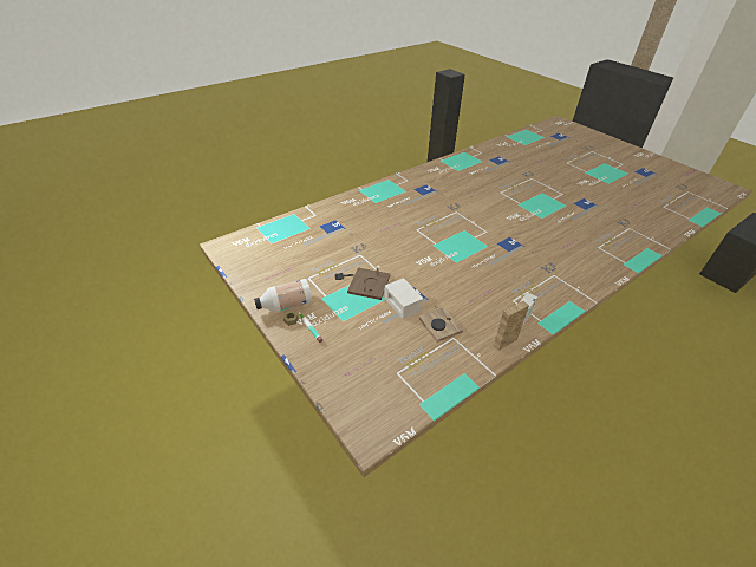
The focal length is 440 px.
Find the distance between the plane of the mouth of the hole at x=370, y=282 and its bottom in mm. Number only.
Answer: 3
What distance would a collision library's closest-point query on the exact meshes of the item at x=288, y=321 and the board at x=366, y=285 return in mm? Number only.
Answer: 153
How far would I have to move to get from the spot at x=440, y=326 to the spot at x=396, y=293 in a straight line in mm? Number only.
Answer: 140
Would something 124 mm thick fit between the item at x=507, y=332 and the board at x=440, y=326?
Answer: no
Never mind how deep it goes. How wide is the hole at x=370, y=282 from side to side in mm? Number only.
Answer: 39
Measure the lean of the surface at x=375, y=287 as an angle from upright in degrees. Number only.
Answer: 86
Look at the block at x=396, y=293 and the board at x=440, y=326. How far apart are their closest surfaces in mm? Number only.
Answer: 19
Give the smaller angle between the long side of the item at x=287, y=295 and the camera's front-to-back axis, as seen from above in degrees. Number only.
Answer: 67
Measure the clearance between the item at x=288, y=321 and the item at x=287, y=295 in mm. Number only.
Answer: 10
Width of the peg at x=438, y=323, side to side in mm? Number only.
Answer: 36
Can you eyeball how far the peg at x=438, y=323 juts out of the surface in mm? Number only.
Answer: 7
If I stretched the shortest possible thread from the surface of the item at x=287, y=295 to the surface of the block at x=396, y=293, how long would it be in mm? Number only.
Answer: 191
